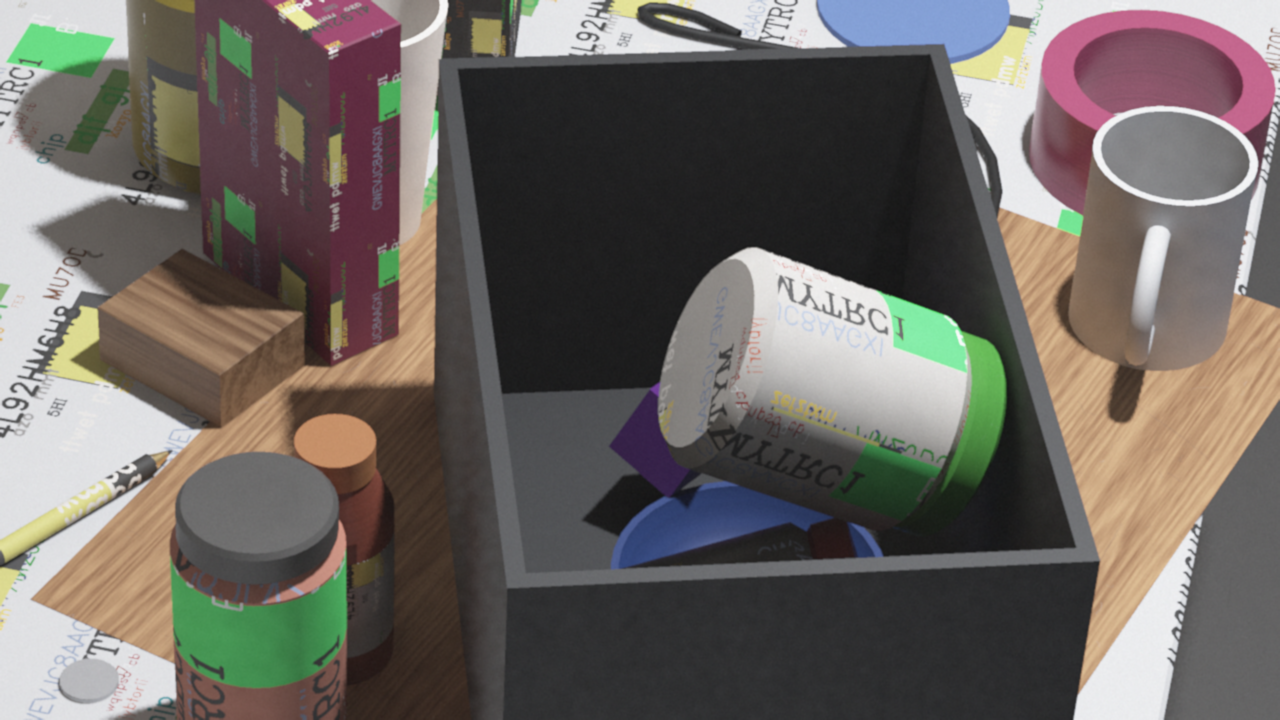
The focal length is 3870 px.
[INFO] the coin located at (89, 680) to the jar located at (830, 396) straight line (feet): 1.0
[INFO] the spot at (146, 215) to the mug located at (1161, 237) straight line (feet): 1.5
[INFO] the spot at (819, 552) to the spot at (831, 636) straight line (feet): 0.3
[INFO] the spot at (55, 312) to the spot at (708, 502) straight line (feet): 1.0
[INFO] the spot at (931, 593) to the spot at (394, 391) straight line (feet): 1.2
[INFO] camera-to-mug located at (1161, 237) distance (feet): 5.2
